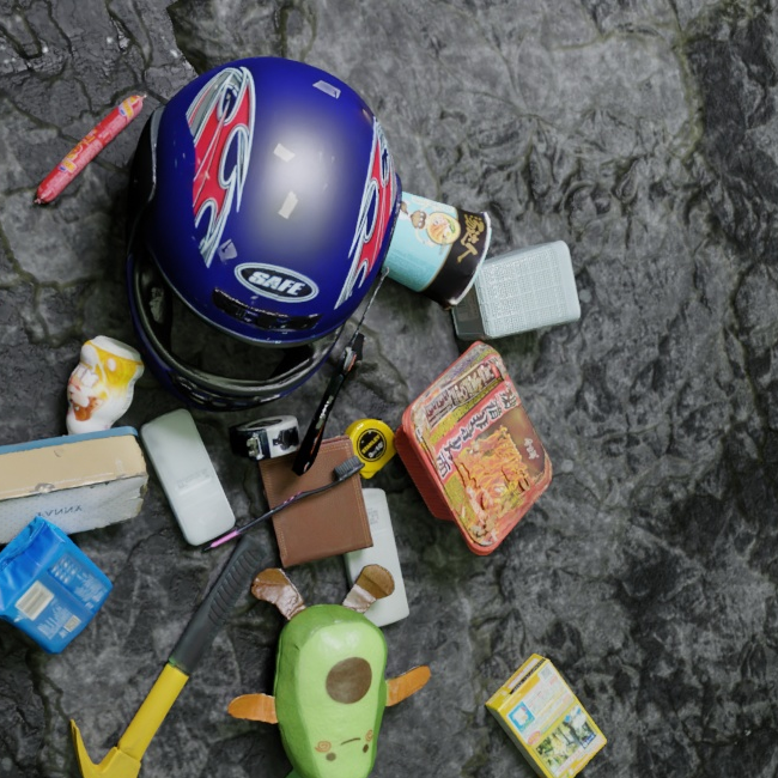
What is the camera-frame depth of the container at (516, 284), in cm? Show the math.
Opposite edges: (451, 310), (576, 284)
Real size across the line of sight: about 13.9 cm
Size in the image = sqrt((576 - 451)^2 + (310 - 284)^2) = 128 px
Focal length: about 1100 px
Depth = focal length * real size / size in the image = 1100 * 13.9 / 128 = 119.5 cm
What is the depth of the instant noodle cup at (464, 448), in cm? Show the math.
Opposite edges: (421, 392), (533, 505)
Real size across the line of sight: about 17.0 cm
Size in the image = sqrt((533 - 421)^2 + (505 - 392)^2) = 159 px
Depth = focal length * real size / size in the image = 1100 * 17.0 / 159 = 117.6 cm
